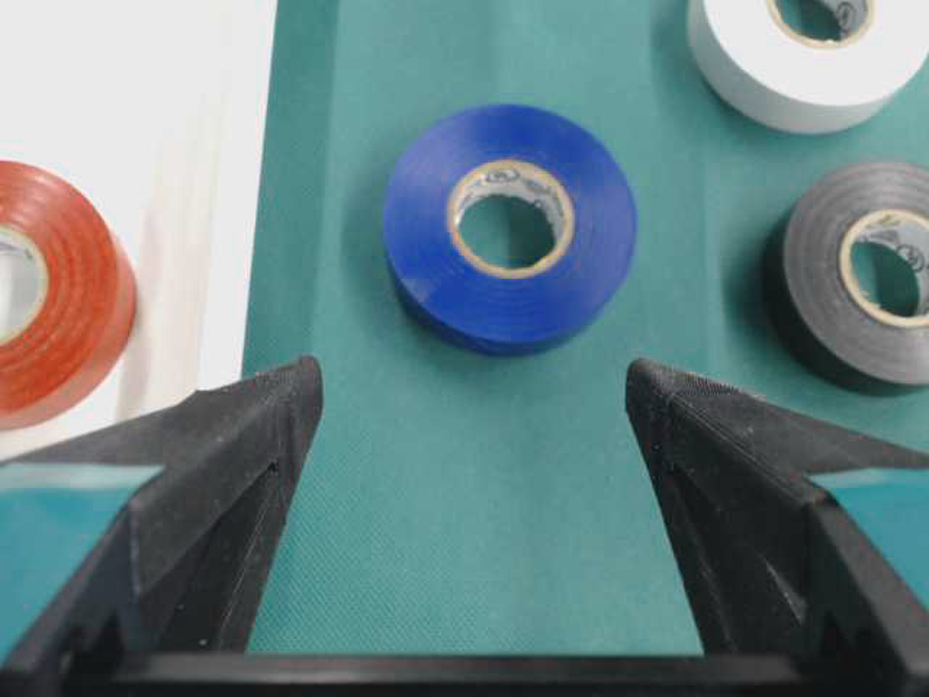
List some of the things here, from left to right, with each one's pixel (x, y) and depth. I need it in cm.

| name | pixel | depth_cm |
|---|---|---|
| red tape roll | [83, 323] | 24.5 |
| blue tape roll | [542, 157] | 27.2 |
| white tape roll | [777, 76] | 28.4 |
| black tape roll | [887, 204] | 27.4 |

